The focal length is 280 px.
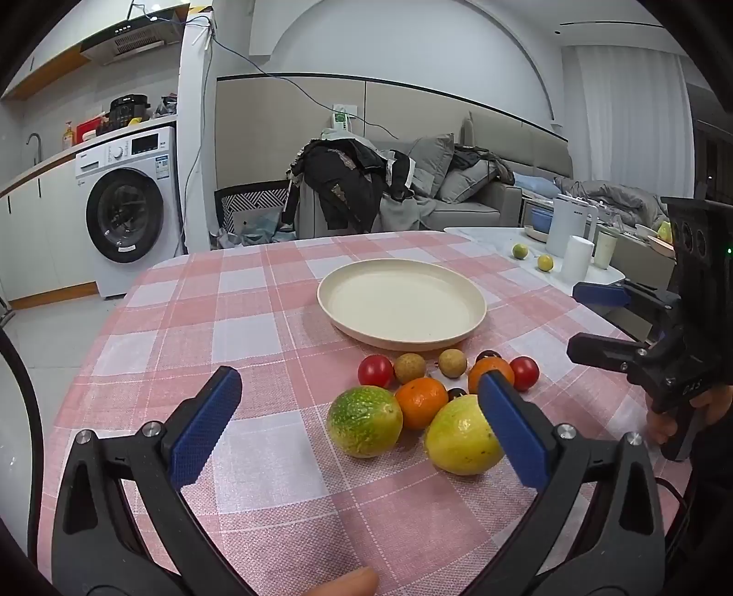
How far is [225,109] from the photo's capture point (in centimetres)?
168.8

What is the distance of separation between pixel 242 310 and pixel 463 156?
2.155 metres

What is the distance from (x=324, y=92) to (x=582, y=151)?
11.953ft

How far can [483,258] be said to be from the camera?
1.998 ft

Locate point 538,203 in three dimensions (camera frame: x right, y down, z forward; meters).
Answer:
(1.046, -0.564, 1.417)

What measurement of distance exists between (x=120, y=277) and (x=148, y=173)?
61.7cm

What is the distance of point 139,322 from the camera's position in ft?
1.048

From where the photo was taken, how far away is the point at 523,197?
6.245ft

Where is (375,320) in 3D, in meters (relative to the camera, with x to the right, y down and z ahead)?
(0.012, 0.029, 0.366)

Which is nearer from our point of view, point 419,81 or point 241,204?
point 241,204

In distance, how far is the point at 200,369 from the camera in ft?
0.865

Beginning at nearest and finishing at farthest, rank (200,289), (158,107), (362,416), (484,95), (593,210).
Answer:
(362,416) < (200,289) < (593,210) < (158,107) < (484,95)

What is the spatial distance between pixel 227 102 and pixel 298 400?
2427 millimetres

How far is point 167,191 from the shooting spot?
1.099 metres

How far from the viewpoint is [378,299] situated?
0.412 m

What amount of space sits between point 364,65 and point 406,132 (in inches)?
31.58

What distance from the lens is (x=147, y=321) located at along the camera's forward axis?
1.067 feet

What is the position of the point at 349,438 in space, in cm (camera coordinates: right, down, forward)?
(-1.1, 9.4, 17.3)

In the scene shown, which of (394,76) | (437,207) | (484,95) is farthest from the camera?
(484,95)

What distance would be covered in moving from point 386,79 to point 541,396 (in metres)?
2.843

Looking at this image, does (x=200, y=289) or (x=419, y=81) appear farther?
(x=419, y=81)

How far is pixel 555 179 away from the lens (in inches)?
97.10

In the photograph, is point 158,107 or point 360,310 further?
point 158,107
